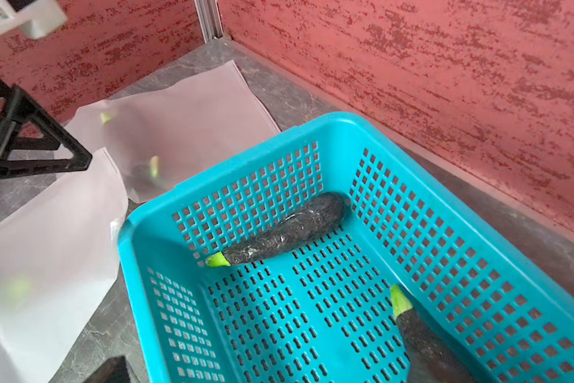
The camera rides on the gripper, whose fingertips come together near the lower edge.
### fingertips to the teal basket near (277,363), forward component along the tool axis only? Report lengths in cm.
About 14.1 centimeters

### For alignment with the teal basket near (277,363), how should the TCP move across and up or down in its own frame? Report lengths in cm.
Right by 0.8 centimeters, down by 17.9 centimeters

